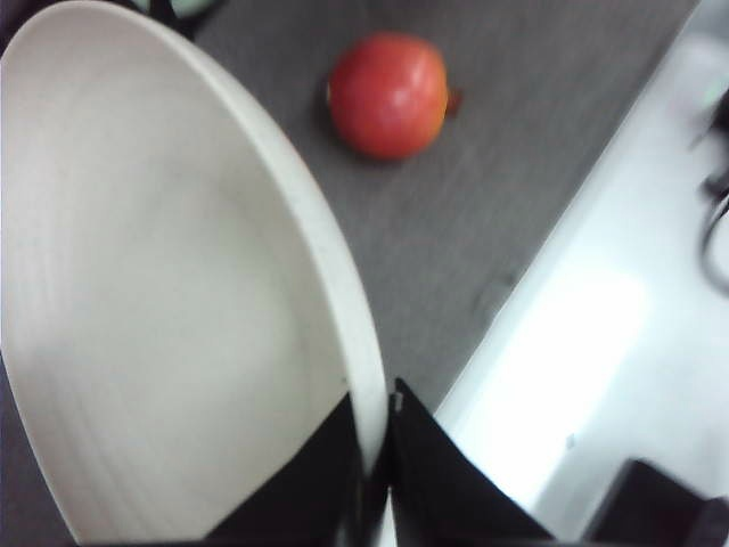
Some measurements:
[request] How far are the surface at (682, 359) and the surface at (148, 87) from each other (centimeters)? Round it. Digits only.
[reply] 37
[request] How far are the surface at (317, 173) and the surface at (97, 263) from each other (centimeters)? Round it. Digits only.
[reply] 21
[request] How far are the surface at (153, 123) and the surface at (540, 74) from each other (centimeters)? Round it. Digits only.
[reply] 33
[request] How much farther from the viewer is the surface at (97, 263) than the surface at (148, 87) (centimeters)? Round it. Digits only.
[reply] 5
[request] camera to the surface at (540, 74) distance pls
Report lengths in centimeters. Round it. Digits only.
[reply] 40
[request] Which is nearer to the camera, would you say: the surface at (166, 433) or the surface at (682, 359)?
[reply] surface at (166, 433)
